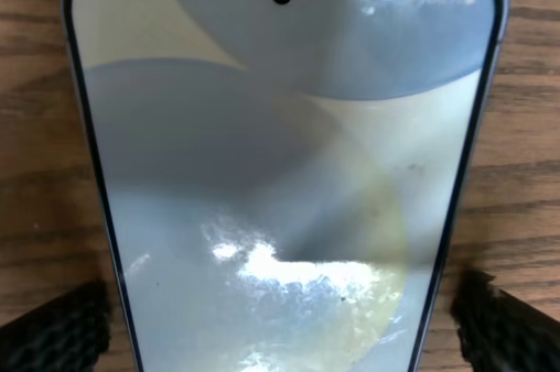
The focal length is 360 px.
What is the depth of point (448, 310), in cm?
9.8
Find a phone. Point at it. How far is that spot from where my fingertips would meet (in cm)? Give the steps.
Where the fingertips would meet: at (268, 301), depth ~ 9.5 cm
Phone: at (282, 91), depth ~ 7.1 cm
Ahead = object depth - fingertip depth = 7.1 - 9.5 = -2.4 cm
Right of the fingertips ~ 0.3 cm
Down from the fingertips ~ -5.0 cm
Distance = sqrt(ahead**2 + right**2 + down**2) = sqrt((-2.4)**2 + 0.3**2 + (-5.0)**2) = 5.6 cm
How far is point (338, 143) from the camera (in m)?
0.075
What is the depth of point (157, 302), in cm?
9.2
